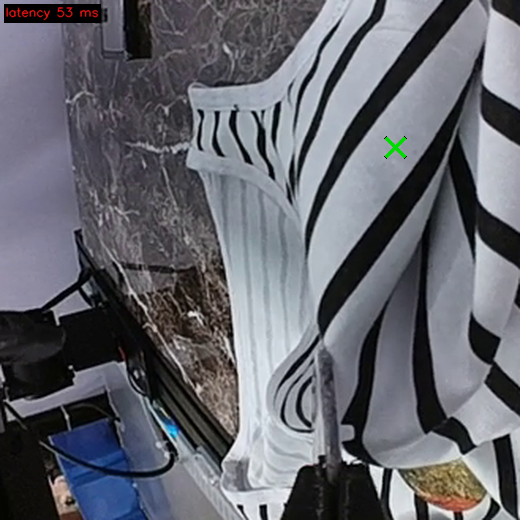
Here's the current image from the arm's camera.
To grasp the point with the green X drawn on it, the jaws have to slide right.
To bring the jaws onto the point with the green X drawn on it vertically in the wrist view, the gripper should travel 5 cm up.
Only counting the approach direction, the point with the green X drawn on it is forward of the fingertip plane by 6 cm.
